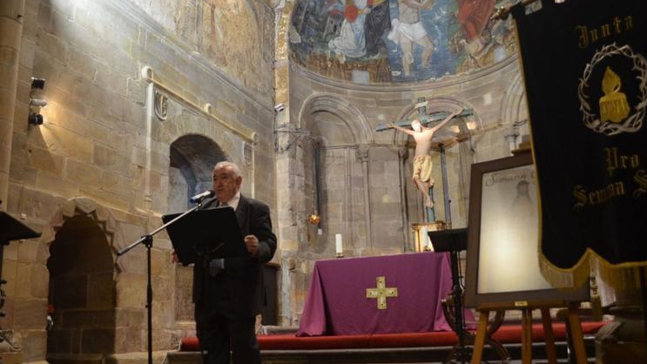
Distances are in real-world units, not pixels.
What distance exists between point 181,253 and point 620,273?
242 cm

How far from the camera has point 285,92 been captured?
12.9m

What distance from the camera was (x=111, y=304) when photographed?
7.58m

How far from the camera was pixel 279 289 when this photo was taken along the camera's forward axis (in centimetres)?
1191

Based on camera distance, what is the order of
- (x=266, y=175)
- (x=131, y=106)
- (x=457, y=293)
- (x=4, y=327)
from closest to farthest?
(x=457, y=293) < (x=4, y=327) < (x=131, y=106) < (x=266, y=175)

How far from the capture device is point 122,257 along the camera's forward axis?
7.77m

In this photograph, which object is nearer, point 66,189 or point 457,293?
point 457,293

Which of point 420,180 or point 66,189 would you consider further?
point 420,180

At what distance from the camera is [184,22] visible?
1000 cm

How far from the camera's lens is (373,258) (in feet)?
25.4

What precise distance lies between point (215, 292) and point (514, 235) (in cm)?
175

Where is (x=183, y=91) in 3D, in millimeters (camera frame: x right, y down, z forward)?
(-2164, -1404, 9682)

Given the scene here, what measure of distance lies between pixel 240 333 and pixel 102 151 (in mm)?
5033

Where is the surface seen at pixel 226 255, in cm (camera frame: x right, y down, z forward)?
(-52, 40, 339)

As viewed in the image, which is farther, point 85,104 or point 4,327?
point 85,104

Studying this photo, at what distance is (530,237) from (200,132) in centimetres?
727

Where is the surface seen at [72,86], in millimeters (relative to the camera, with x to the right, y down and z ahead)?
(-2978, -1132, 7456)

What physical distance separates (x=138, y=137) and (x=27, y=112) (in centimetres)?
205

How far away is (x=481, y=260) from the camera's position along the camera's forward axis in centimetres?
364

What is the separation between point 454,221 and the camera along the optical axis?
13.9m

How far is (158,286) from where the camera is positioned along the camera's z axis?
8488mm

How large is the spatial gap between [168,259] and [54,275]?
1.49 meters

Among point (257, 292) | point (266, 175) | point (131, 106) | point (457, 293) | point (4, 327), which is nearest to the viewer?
point (257, 292)
